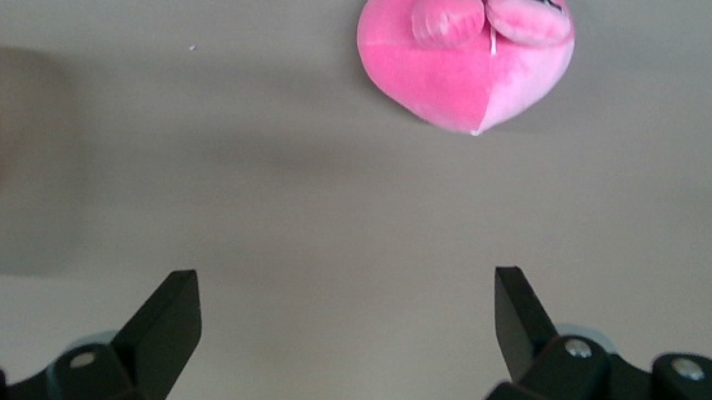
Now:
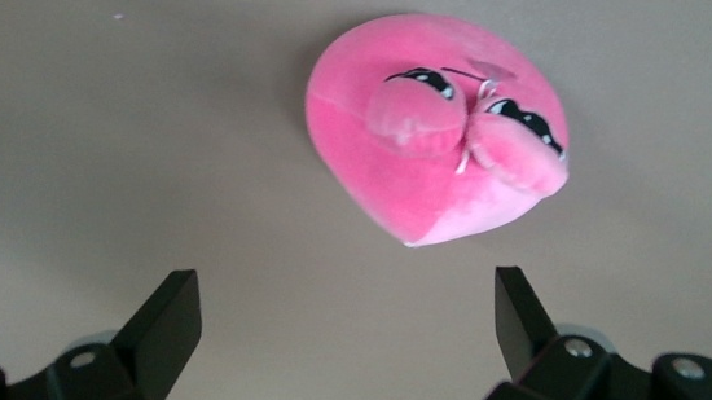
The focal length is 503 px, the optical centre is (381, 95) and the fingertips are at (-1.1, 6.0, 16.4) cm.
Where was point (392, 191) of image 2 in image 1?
[448, 90]
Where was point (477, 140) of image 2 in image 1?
[496, 18]
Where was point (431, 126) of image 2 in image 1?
[461, 12]
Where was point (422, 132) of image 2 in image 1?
[456, 20]
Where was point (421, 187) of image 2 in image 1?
[469, 75]
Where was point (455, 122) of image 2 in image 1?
[476, 7]
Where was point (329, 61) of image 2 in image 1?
[368, 14]
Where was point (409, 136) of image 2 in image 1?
[448, 26]
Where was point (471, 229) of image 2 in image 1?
[518, 98]
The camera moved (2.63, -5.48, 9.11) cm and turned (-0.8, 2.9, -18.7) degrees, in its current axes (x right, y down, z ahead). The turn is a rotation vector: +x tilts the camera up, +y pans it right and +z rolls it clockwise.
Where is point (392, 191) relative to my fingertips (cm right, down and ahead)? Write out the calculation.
In image 1: (448, 90)
Lens distortion: small
Corrected for the turn = (448, 90) rotated by (0.8, -2.9, 18.7) degrees = (422, 101)
Shift in y = 101 - 191 = -90 px
Pixels from centre = 101 - 95 = 6 px
Depth = (focal length × move down - pixels from centre × move ahead) / shift = (503 × (-5.48) - 6 × 9.11) / (-90) = (-2756.44 - 54.66) / (-90) = -2811.1 / (-90) = 31.2 cm
Right of the camera = (x - centre x) × depth / focal length = (392 - 381) × 31.2 / 503 = 0.7 cm
Down from the camera = (y - centre y) × depth / focal length = (191 - 95) × 31.2 / 503 = 6.0 cm
Offset = (right, down, depth) - fingertips = (0.7, 6.0, 31.2) - (-1.1, 6.0, 16.4) = (1.8, 0.0, 14.8) cm
Between the fingers? no
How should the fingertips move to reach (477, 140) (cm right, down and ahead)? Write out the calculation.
In image 1: (496, 18)
Lens distortion: small
Corrected for the turn = (496, 18) rotated by (0.8, -2.9, 18.7) degrees = (490, 48)
Shift in y = 48 - 140 = -92 px
Pixels from centre = 48 - 95 = -47 px
Depth = (focal length × move down - pixels from centre × move ahead) / shift = (503 × (-5.48) - (-47) × 9.11) / (-92) = (-2756.44 - (-428.17)) / (-92) = -2328.27 / (-92) = 25.3 cm
Right of the camera = (x - centre x) × depth / focal length = (477 - 381) × 25.3 / 503 = 4.8 cm
Down from the camera = (y - centre y) × depth / focal length = (140 - 95) × 25.3 / 503 = 2.3 cm
Offset = (right, down, depth) - fingertips = (4.8, 2.3, 25.3) - (-1.1, 6.0, 16.4) = (5.9, -3.7, 8.9) cm
Between the fingers? no
